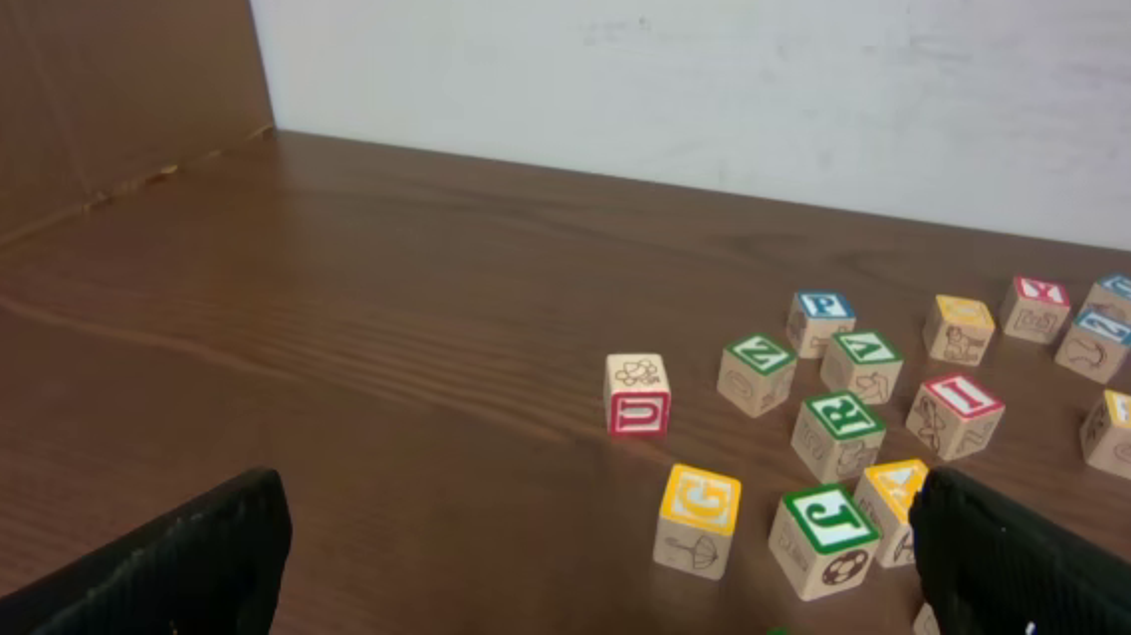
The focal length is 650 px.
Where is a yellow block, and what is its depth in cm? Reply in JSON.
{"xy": [703, 494], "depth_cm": 26.6}
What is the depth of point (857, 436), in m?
0.299
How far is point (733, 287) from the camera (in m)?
0.464
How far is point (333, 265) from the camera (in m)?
0.466
